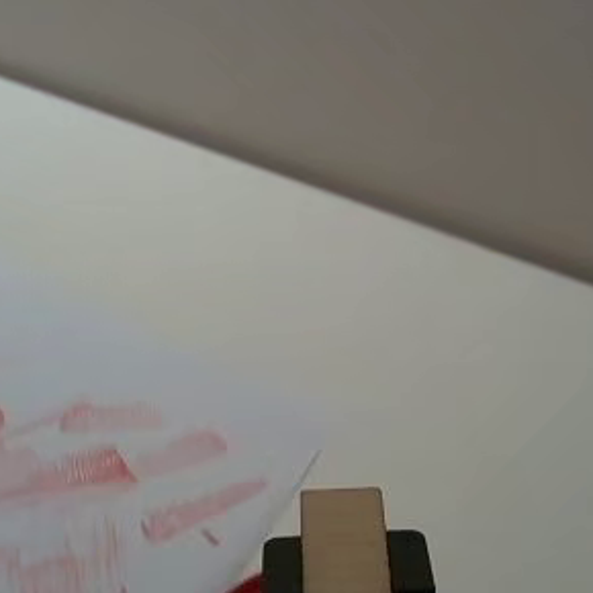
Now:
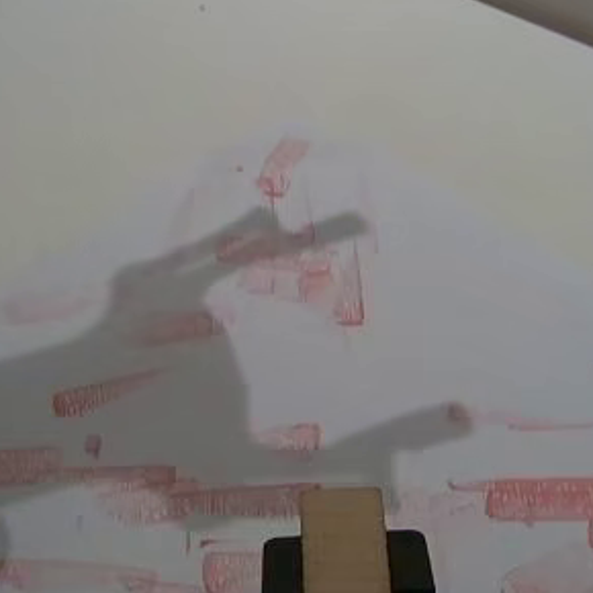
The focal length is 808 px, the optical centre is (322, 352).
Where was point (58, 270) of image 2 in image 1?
out of view
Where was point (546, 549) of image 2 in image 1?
out of view
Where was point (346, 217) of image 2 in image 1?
out of view
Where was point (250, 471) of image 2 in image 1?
out of view
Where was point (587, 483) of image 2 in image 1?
out of view
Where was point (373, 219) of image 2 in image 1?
out of view
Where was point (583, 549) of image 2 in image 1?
out of view
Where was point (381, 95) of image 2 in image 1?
out of view
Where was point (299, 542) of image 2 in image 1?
on the gripper
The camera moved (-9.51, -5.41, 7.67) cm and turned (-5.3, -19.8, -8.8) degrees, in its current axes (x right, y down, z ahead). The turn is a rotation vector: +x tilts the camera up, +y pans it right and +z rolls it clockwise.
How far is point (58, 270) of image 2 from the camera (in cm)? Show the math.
Same point in image 1: out of view, so can't triangulate
Depth by eye ≈ 27.2 cm
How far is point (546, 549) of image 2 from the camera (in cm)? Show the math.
Same point in image 1: out of view, so can't triangulate
Depth by eye ≈ 20.6 cm
